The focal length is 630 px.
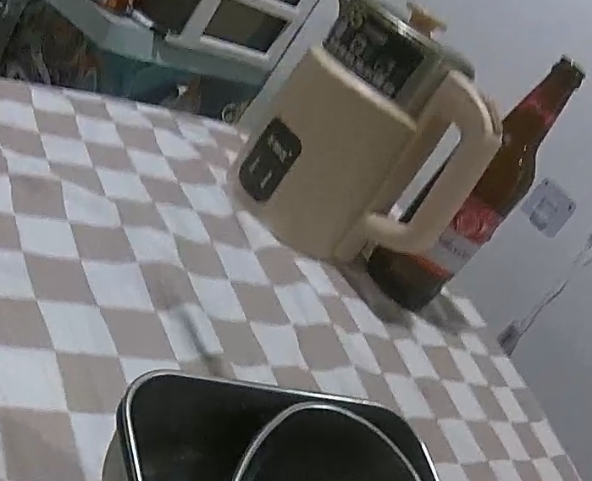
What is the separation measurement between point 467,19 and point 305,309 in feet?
1.785

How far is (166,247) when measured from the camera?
438mm

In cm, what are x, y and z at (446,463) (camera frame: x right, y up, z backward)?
(11.5, -15.5, -43.5)

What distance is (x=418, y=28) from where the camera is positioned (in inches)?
19.52

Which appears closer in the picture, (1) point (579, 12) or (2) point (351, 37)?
(2) point (351, 37)

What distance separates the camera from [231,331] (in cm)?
40.7

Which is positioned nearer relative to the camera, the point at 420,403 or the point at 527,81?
the point at 420,403

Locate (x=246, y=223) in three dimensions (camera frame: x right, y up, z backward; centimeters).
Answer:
(-4.0, 1.4, -52.5)

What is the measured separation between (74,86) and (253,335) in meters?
0.563

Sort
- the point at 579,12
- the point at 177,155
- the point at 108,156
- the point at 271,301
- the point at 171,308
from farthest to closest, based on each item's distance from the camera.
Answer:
the point at 579,12 > the point at 177,155 > the point at 108,156 > the point at 271,301 > the point at 171,308

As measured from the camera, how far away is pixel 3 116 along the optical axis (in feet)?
1.540

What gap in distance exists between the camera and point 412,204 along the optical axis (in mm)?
573

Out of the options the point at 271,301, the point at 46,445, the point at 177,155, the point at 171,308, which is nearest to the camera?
the point at 46,445

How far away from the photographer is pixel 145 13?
84.8 centimetres

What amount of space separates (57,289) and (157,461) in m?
0.191

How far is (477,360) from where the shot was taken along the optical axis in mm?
589

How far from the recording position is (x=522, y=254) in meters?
0.768

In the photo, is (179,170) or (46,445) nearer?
(46,445)

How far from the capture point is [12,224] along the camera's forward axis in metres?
0.372

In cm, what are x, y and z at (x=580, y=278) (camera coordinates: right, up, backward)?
(34.6, -2.5, -71.7)

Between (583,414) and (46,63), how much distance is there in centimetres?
85.9

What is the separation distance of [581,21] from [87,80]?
2.102 ft

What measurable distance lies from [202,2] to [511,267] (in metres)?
0.520
